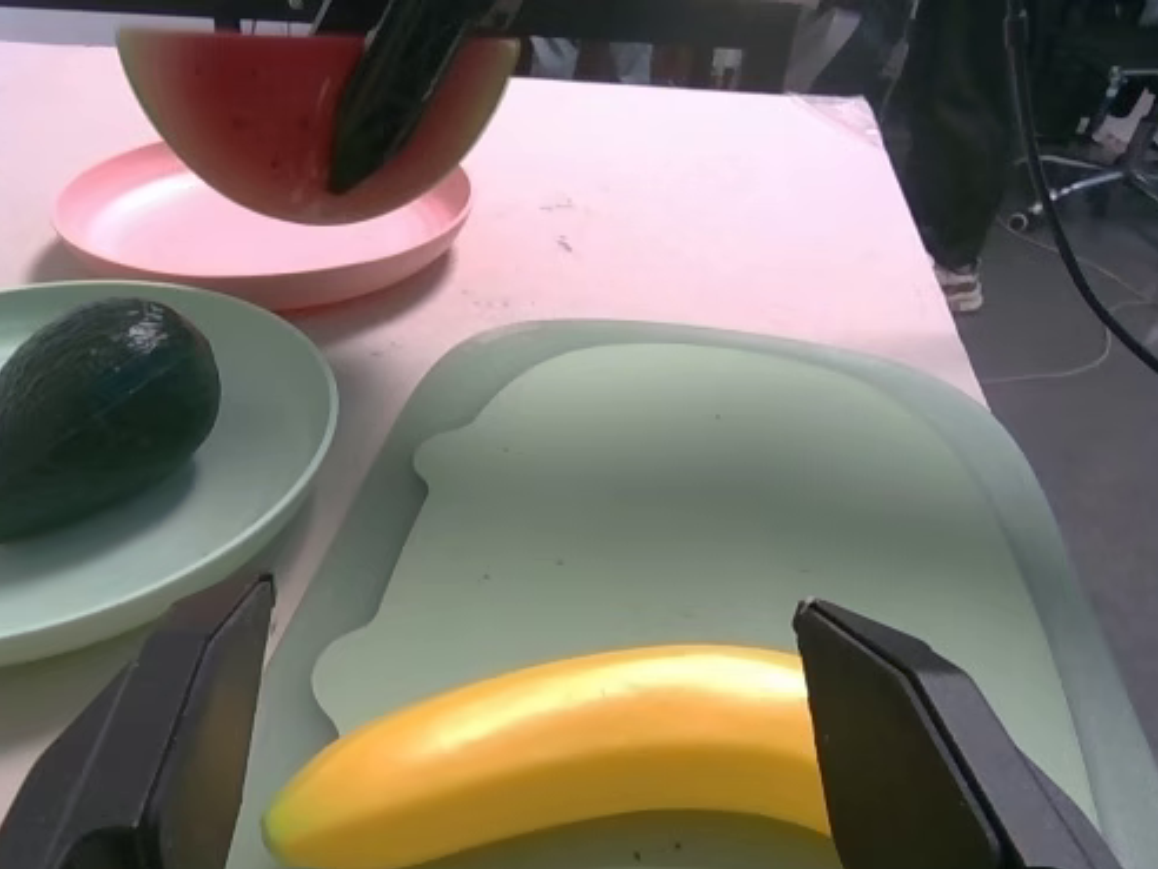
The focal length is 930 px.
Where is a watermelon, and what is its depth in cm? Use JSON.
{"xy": [241, 107], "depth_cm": 29.9}
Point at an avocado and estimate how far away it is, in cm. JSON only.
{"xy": [100, 406], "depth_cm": 25.8}
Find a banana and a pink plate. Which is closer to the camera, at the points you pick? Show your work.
Banana: at (686, 724), depth ≈ 19.5 cm
Pink plate: at (137, 213), depth ≈ 45.8 cm
Compare the depths: 19.5 < 45.8
Answer: banana
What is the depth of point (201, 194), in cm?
48.4
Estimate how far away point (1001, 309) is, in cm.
200.0
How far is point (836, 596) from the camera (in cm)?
26.4
